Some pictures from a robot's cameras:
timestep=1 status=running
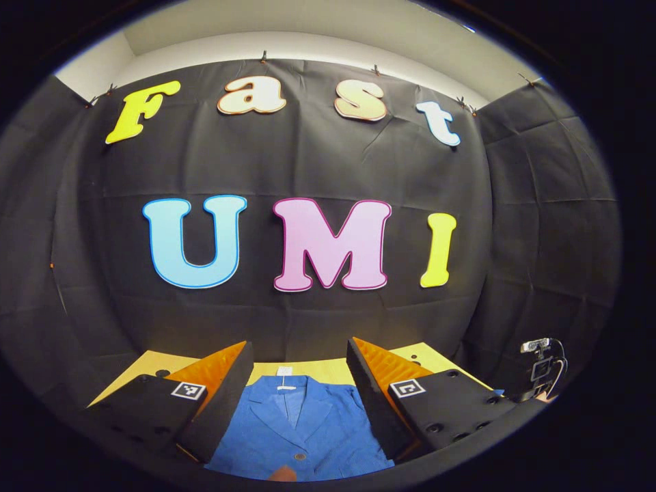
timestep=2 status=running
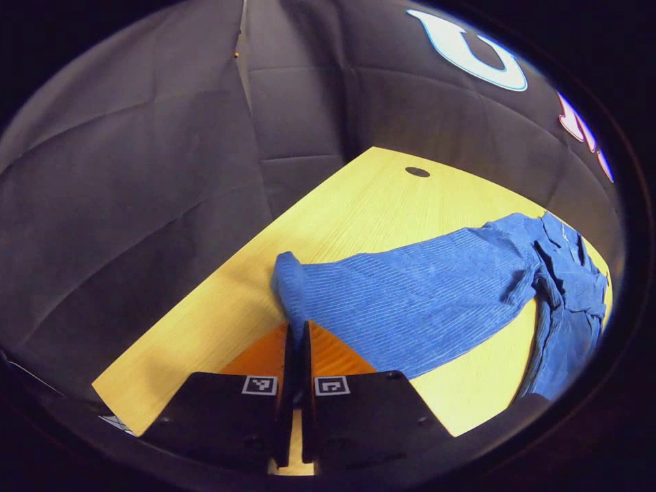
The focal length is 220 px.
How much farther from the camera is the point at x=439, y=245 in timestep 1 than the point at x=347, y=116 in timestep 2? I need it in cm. 27.2 centimeters
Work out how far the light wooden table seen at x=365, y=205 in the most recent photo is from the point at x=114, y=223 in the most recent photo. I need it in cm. 50.2 centimeters
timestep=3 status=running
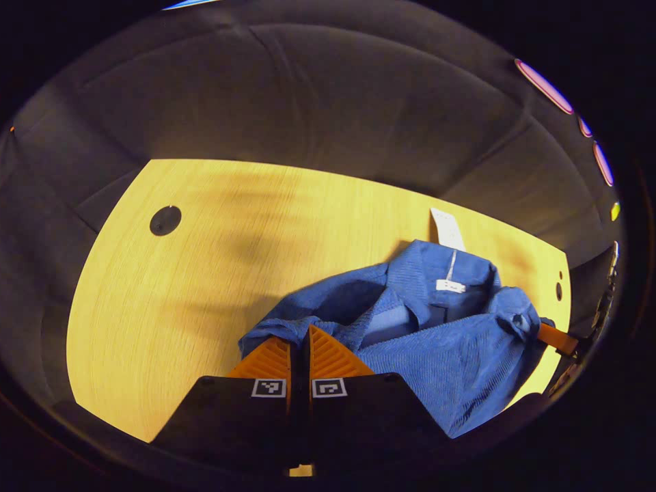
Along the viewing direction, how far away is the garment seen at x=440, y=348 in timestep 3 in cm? 20.5 centimeters
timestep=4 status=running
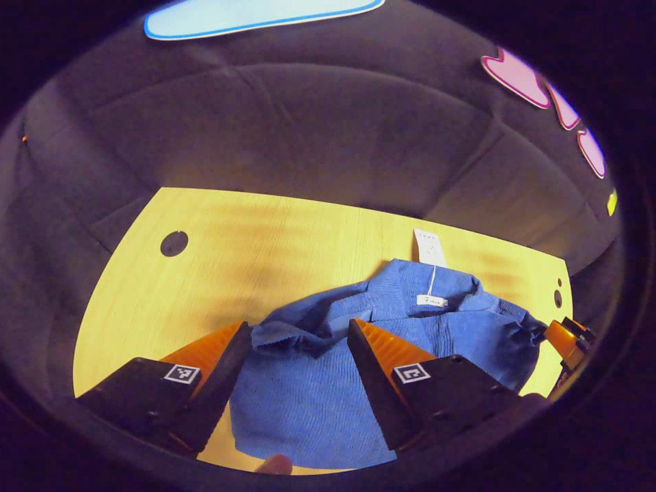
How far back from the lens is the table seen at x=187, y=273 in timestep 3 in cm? 24.9 centimeters
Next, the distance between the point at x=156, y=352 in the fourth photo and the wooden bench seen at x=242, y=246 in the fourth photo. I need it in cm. 25.3 centimeters
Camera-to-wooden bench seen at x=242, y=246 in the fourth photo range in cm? 34.3 centimeters
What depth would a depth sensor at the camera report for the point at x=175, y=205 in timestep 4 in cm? 37.0 centimeters
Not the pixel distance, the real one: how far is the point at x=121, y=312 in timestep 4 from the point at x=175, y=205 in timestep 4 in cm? 27.3 centimeters
